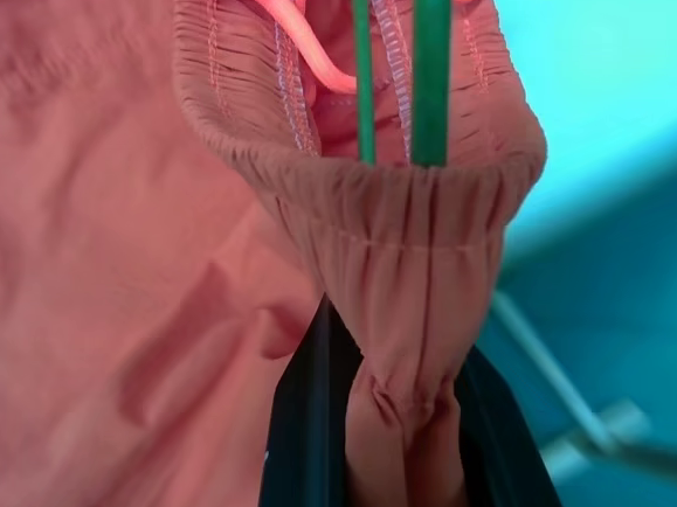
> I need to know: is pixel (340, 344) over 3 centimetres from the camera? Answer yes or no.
Yes.
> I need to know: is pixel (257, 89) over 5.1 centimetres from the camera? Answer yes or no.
Yes.
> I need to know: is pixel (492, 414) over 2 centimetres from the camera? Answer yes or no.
Yes.
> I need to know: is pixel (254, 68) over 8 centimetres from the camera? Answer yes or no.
Yes.
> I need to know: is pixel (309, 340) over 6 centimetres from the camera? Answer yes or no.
Yes.
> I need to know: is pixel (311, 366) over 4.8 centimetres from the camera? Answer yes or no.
Yes.
